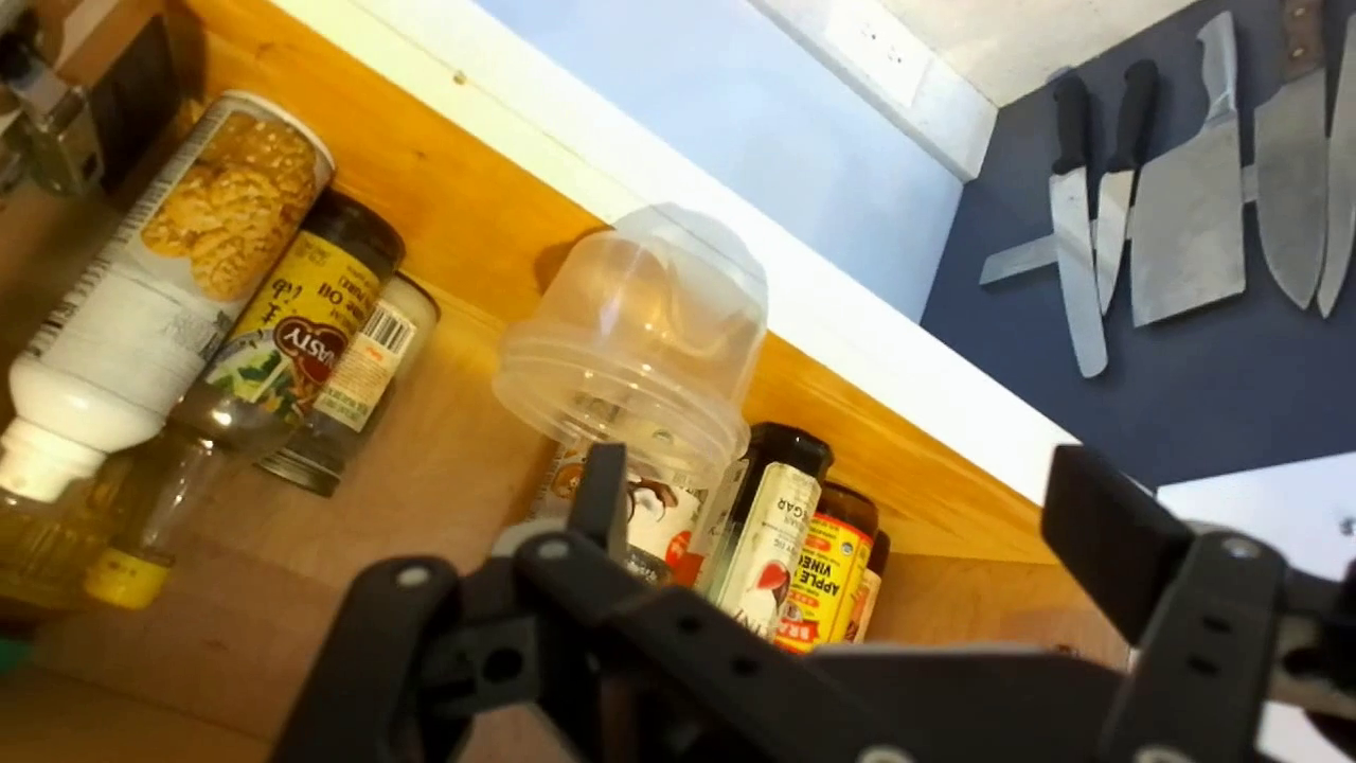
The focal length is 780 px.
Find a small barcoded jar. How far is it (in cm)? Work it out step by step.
Pixel: (371, 371)
Edge pixels: (291, 482), (429, 294)
Span in the image = sqrt((429 - 291)**2 + (482 - 294)**2) = 233 px
Actual span ~ 14.0 cm
Depth = focal length * actual span / span in the image = 780 * 14.0 / 233 = 46.9 cm
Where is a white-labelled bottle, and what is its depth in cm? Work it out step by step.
Pixel: (767, 542)
Edge pixels: (728, 514), (803, 541)
Span in the image = sqrt((803 - 728)**2 + (541 - 514)**2) = 80 px
Actual span ~ 4.6 cm
Depth = focal length * actual span / span in the image = 780 * 4.6 / 80 = 44.8 cm
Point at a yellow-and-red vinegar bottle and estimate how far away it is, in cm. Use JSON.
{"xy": [821, 582], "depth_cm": 50.8}
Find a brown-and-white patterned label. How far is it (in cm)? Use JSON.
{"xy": [679, 531], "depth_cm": 48.2}
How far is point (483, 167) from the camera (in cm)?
33.1
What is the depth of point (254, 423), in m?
0.380
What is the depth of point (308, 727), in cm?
8.3
